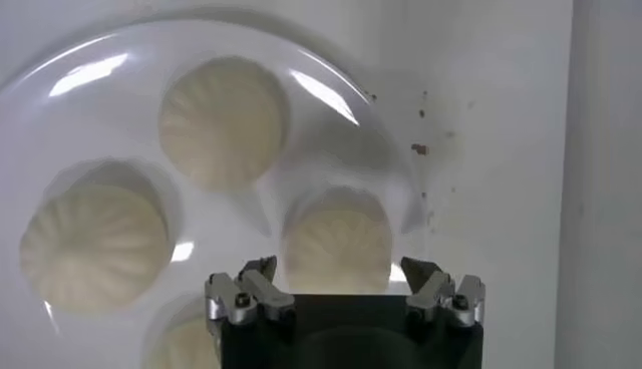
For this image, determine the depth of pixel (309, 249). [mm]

252

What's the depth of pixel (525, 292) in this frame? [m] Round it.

0.31

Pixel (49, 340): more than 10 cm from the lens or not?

Yes.

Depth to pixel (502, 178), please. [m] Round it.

0.30

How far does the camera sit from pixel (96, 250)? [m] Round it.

0.19

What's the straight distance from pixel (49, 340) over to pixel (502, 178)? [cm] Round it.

37

